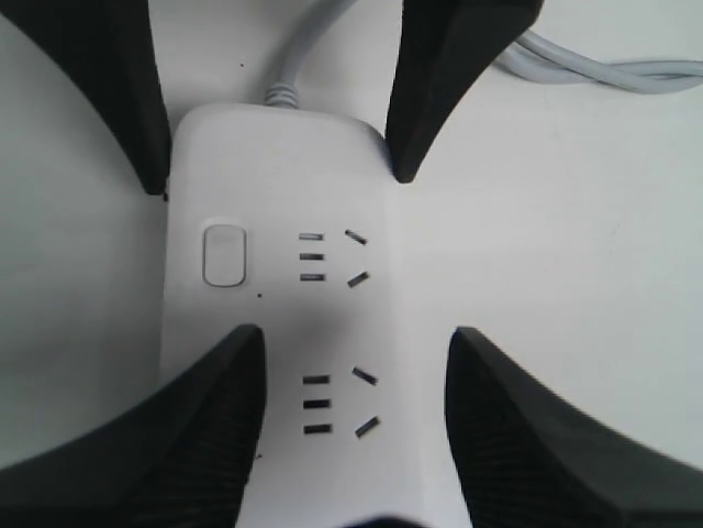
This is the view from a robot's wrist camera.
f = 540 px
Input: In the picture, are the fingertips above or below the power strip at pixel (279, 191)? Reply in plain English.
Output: In the picture, the fingertips are below the power strip at pixel (279, 191).
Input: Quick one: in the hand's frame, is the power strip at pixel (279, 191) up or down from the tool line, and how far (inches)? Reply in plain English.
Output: Moving 1.2 in up aligns it.
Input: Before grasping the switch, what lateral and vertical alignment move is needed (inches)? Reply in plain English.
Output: Slide 1.5 in left and 0.7 in up.
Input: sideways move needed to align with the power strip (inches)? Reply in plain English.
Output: 0.9 in left to line up with the power strip.
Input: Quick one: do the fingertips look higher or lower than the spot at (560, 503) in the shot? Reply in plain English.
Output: The fingertips are higher in the shot.
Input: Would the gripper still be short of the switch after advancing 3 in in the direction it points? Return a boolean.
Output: false
